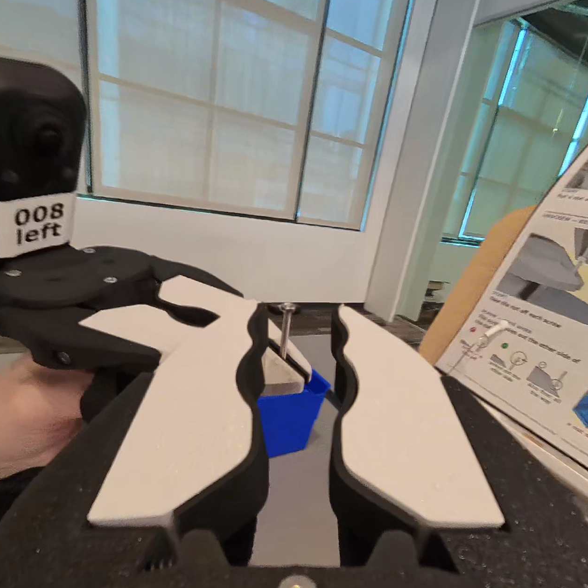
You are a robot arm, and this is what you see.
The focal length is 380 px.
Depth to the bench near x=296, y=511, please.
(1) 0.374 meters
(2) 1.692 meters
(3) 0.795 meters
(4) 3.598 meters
(1)
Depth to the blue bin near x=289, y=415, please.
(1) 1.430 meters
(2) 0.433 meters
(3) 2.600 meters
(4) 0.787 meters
(2)
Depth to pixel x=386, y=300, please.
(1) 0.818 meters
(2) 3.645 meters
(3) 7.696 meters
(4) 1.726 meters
(2)
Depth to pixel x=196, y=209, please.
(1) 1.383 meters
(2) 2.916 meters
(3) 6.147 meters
(2)
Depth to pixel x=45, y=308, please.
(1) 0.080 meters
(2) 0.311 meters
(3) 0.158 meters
(3)
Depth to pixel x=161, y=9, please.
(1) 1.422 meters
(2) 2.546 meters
(2)
